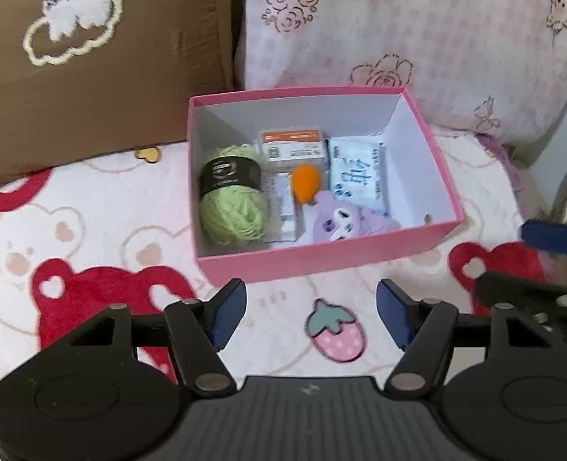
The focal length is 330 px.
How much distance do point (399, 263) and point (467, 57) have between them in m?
0.31

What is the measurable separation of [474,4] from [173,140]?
0.47 metres

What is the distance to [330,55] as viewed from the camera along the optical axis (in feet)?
1.25

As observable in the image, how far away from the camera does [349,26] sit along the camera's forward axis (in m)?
0.35

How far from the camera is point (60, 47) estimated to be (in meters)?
0.28

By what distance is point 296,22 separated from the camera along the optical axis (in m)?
0.34

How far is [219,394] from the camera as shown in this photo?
0.205 feet

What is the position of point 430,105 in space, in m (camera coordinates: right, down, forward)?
(0.219, -0.187, 0.446)

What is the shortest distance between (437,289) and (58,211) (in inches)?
21.98

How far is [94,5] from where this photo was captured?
0.26m

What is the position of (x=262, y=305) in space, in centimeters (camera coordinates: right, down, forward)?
(-2.6, 9.1, 40.5)

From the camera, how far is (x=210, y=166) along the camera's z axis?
1.244ft

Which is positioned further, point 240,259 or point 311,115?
point 311,115

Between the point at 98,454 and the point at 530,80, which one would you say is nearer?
the point at 98,454

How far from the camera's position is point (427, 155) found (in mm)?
387

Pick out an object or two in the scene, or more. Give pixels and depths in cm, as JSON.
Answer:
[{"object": "purple plush", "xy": [344, 222], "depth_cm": 41.0}, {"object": "small white carton", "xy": [283, 204], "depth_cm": 42.9}, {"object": "open pink box", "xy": [322, 261], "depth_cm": 36.9}, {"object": "green yarn ball", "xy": [231, 209], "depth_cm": 35.6}, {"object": "brown pillow", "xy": [59, 67], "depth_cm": 29.5}, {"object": "tissue pack", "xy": [358, 173], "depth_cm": 45.0}]

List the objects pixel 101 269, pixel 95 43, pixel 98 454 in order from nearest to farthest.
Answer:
pixel 98 454, pixel 95 43, pixel 101 269

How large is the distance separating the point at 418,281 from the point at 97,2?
0.53 meters
